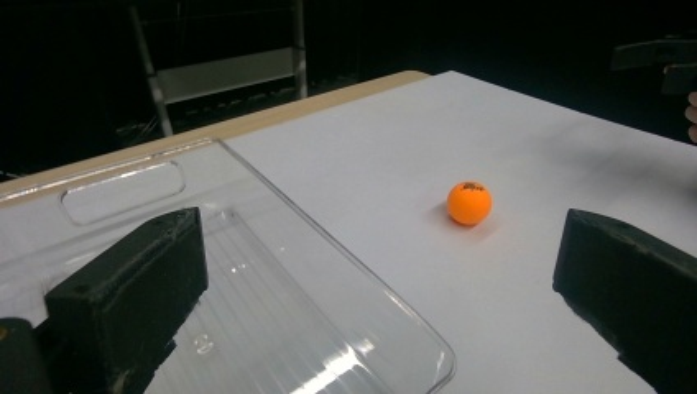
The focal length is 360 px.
Operator: Compared to 5 cm, is the orange ball wider? True or false?
Robot: false
Operator: Tell me how far into the scene the orange ball sits, measured from the camera.
Robot: 32.0 cm
